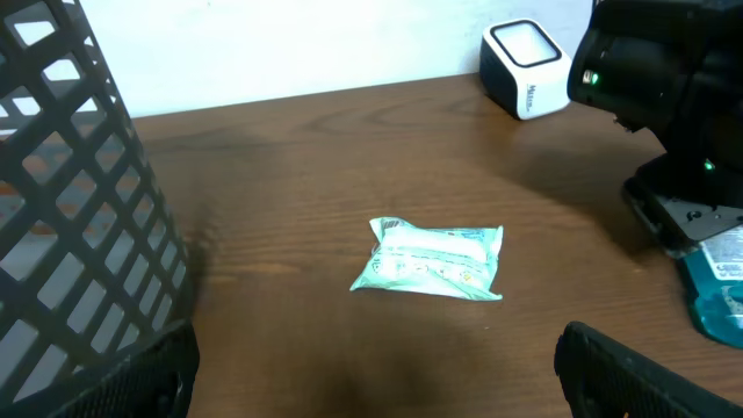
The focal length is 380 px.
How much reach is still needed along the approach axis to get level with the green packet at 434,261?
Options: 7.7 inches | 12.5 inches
7.7 inches
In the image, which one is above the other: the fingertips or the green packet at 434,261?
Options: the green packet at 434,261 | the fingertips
the green packet at 434,261
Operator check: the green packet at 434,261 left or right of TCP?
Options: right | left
right
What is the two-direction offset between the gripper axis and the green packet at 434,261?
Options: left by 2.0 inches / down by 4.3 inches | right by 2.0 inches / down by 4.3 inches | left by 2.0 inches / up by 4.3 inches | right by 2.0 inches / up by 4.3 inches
right by 2.0 inches / down by 4.3 inches
